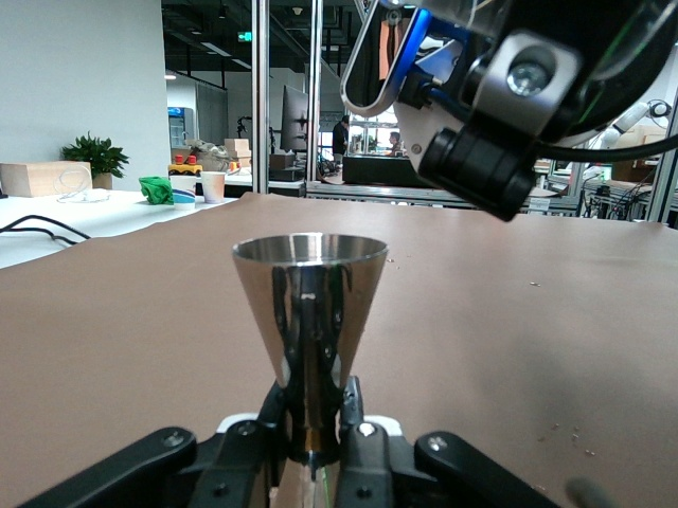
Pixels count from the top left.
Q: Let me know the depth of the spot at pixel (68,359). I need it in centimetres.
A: approximately 31.5 centimetres
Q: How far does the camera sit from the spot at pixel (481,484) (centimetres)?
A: approximately 9.4 centimetres
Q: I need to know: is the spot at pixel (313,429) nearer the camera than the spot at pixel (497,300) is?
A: yes
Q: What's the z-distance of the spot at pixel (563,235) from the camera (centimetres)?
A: approximately 89.8 centimetres
